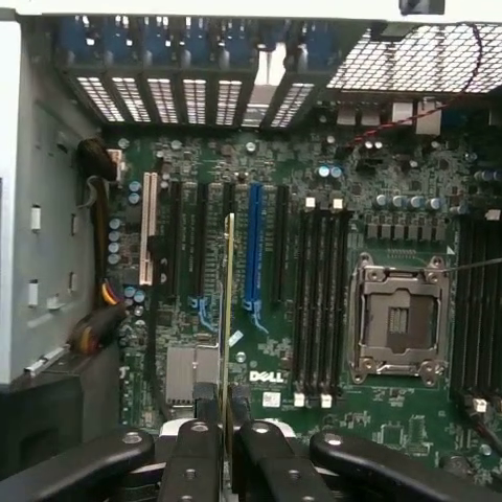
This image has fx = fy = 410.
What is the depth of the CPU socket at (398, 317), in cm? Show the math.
Physical size: about 8.3 cm
Edge pixels: (396, 374), (400, 267)
Size in the image = sqrt((400 - 396)^2 + (374 - 267)^2) = 107 px
Depth = focal length * physical size / size in the image = 410 * 8.3 / 107 = 31.8 cm
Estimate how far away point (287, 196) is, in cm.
31.4
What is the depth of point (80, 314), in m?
0.292
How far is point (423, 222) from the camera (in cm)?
31.8
